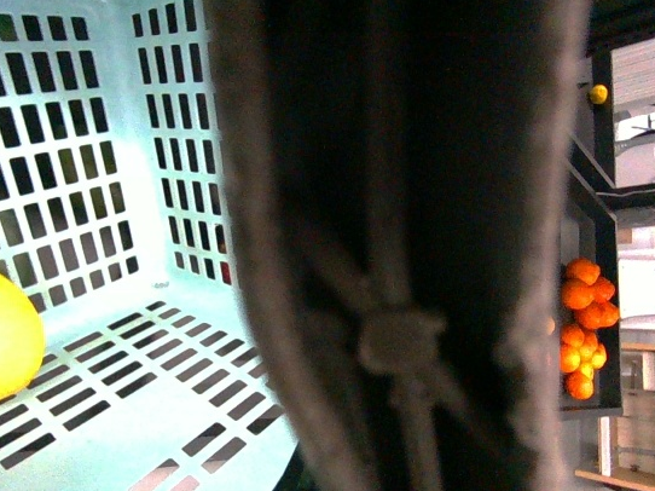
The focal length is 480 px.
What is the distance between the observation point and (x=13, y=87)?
266mm

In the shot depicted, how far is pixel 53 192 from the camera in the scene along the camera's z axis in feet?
0.959

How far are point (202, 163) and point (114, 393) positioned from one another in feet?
0.469

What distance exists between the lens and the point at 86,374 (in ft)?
0.912

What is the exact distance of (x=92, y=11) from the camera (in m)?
0.288

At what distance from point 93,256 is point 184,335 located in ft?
0.280

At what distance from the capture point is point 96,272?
1.063 ft

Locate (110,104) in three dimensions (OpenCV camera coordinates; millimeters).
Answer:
(-139, -90, 309)

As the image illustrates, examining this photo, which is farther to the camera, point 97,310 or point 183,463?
point 97,310

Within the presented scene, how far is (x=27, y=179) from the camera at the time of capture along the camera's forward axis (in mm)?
282

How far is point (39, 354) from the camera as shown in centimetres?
25.9

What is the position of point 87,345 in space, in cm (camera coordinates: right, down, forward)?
(-15.2, 6.3, 30.0)

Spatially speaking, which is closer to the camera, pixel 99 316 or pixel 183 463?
pixel 183 463

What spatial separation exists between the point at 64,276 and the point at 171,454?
14.9 cm

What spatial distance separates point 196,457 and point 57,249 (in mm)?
165

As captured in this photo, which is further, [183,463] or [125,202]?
[125,202]

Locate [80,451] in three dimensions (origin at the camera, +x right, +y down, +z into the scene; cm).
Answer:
(-12.1, 10.1, 22.9)

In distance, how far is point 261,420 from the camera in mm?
241

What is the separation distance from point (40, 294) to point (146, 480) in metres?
0.153

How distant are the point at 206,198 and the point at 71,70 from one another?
0.110m

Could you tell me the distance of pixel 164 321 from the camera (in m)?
0.316
